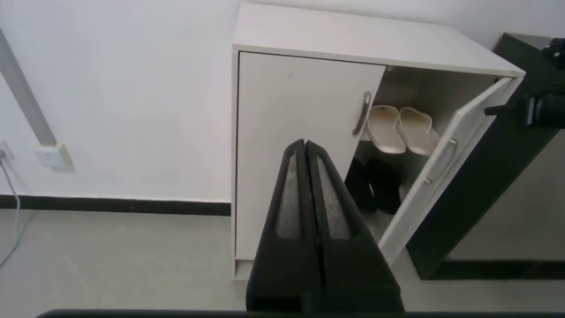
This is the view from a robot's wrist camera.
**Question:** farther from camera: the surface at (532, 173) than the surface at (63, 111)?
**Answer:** Nope

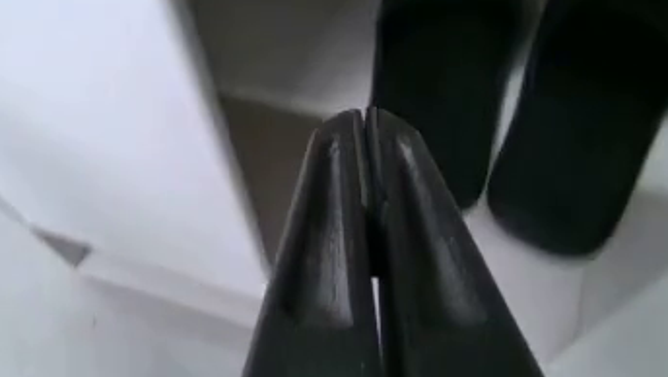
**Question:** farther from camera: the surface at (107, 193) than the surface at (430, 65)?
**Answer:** Yep

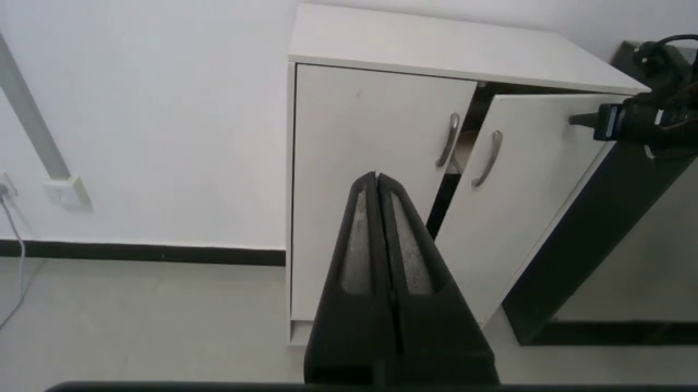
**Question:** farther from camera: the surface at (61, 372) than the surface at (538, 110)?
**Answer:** Yep

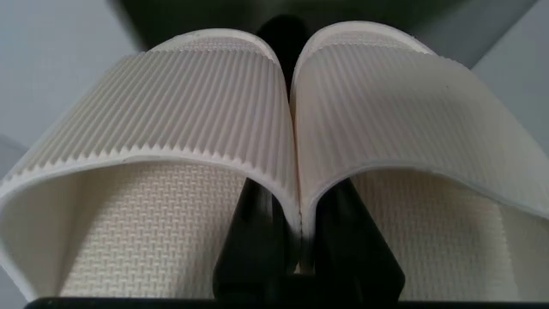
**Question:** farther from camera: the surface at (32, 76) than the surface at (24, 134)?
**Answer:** Nope

